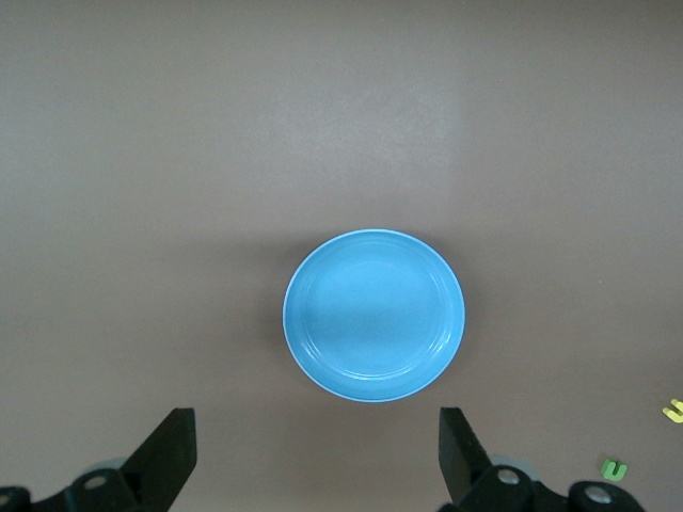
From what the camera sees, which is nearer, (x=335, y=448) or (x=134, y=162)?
(x=134, y=162)

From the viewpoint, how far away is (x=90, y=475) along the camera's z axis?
105mm

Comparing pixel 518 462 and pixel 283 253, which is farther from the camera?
pixel 518 462

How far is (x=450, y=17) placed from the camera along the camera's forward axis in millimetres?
419

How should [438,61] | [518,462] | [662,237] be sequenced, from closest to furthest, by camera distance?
[438,61]
[662,237]
[518,462]

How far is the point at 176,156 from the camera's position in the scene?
44.5 cm

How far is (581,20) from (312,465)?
582mm

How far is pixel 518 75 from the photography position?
42.8 cm

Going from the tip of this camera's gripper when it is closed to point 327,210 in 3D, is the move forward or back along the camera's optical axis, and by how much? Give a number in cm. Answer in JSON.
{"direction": "forward", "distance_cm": 29.0}

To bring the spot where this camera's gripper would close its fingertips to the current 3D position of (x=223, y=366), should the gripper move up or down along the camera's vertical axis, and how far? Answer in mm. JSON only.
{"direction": "down", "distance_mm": 63}

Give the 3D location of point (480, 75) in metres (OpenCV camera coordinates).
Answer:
(0.142, -0.193, 0.428)

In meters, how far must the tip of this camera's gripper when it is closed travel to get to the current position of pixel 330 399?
0.35

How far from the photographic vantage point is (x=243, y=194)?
0.45m

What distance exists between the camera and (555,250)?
460 millimetres

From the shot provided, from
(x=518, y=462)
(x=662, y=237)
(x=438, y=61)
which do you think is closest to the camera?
(x=438, y=61)

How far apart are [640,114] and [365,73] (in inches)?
11.60

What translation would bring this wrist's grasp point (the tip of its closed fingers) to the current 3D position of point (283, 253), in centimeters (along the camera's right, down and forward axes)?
(-5.8, -7.1, 29.9)

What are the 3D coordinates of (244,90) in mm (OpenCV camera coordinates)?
(-105, -179, 432)

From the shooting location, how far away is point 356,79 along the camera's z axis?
43.0 centimetres

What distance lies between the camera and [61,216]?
0.46 meters

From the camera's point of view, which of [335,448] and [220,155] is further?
[335,448]

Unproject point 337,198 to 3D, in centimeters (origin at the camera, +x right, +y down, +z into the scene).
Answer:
(-0.8, -6.7, 45.2)

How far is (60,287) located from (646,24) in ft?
2.27

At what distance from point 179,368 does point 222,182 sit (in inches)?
8.89

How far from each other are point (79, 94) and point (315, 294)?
32.9cm

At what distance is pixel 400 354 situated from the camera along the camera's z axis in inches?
18.78

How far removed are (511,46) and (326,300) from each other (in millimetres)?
331
